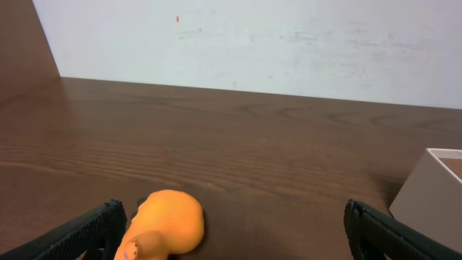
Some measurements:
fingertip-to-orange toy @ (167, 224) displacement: Left: 6 centimeters; down: 10 centimeters; forward: 8 centimeters
